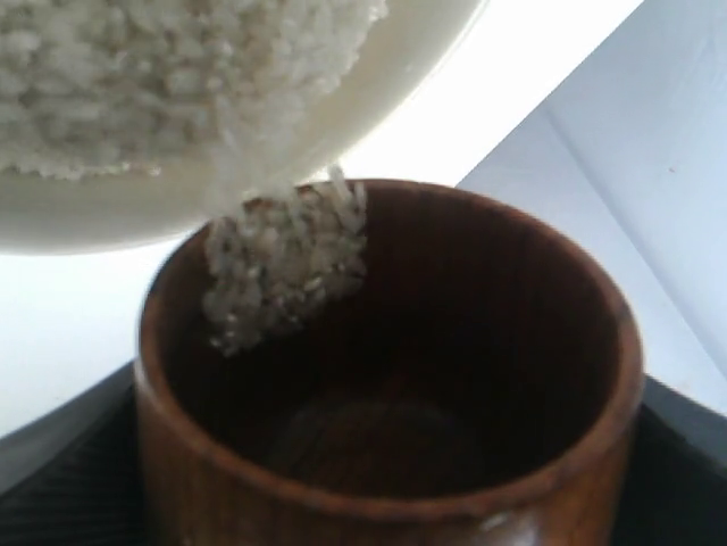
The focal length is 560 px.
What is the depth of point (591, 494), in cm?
7.2
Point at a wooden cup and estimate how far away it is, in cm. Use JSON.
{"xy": [386, 375], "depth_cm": 12.3}
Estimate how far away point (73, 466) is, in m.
0.07
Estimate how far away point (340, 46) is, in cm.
13.5
